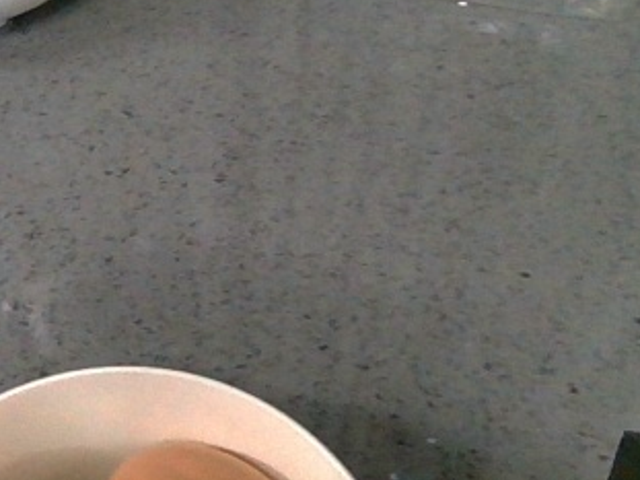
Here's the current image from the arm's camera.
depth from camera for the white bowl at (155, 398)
18.7 centimeters
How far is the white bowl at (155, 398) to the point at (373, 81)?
19.2 centimeters
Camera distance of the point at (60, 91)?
32.0 centimeters
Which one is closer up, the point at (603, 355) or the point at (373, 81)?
the point at (603, 355)
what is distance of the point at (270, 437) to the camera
18.2 centimeters
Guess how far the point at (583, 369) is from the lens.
25.7 centimeters
